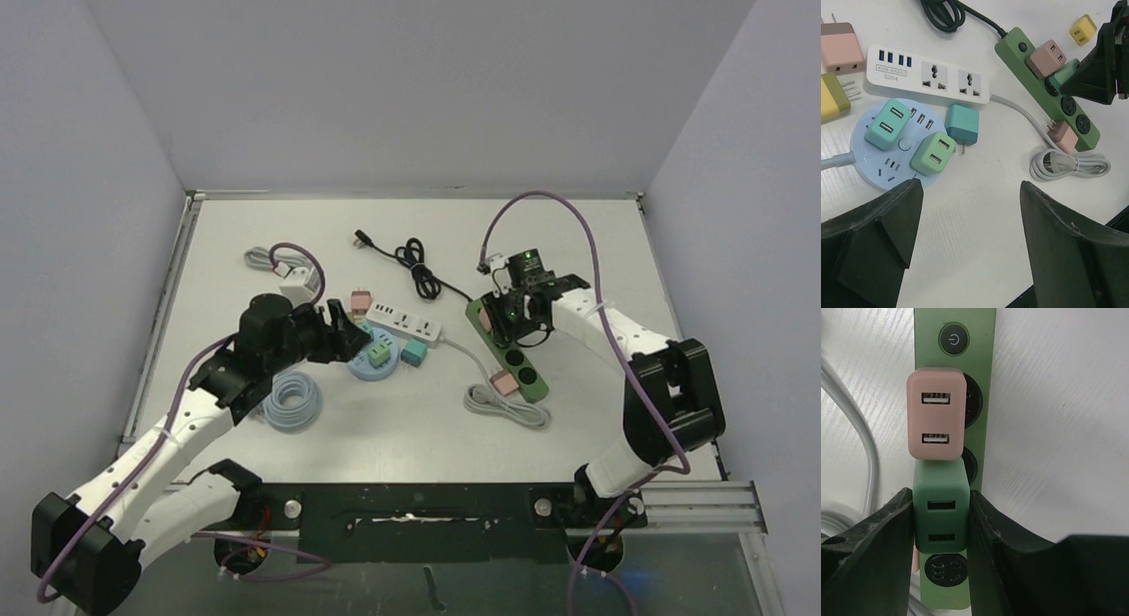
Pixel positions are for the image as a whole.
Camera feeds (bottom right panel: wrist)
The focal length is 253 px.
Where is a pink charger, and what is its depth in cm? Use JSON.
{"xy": [935, 413], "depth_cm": 11.1}
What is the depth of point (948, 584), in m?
0.212
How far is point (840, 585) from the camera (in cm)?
5.0
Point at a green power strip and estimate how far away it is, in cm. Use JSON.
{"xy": [986, 371], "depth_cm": 14.8}
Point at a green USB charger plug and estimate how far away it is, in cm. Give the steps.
Location: (941, 513)
Opposite edges: (913, 505), (968, 505)
Span in pixels = 968 - 913 = 55 px
Real span ≈ 2.5 cm
Distance = focal length * real span / span in pixels = 253 * 2.5 / 55 = 11.5 cm
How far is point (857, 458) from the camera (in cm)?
20.0
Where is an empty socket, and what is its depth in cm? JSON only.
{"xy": [946, 570], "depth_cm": 20.7}
